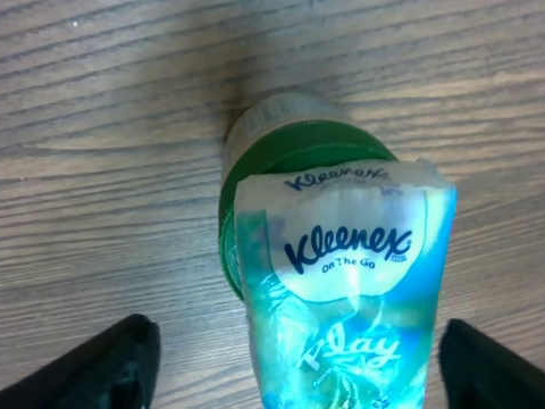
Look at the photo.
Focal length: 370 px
Q1. How far is the point at 172,226 from where the picture was taken?
a: 198 millimetres
b: 110 millimetres
c: 357 millimetres
d: 61 millimetres
A1. a

Q2. Say whether the point at 379,30 is located less than 80 millimetres from the camera that shot this.
a: Yes
b: No
A2. b

Q3. Please estimate how far the point at 302,108 lies from the point at 275,131.
a: 27 millimetres
b: 14 millimetres
A3. a

Q4. Compared with the point at 446,50, is the point at 302,108 farther from the camera?
a: Yes
b: No
A4. b

Q5. What's the range from the camera to the point at 275,131?
a: 597 millimetres
b: 209 millimetres
c: 354 millimetres
d: 124 millimetres
A5. d

Q6. In this picture, how far from the camera is the point at 60,186?
a: 396 millimetres
b: 183 millimetres
A6. b

Q7. need distance the point at 288,389 to the point at 379,30
a: 432 millimetres
b: 151 millimetres
c: 89 millimetres
d: 256 millimetres
A7. b

Q8. What's the camera's distance to the point at 288,389?
a: 174 millimetres
b: 100 millimetres
A8. b

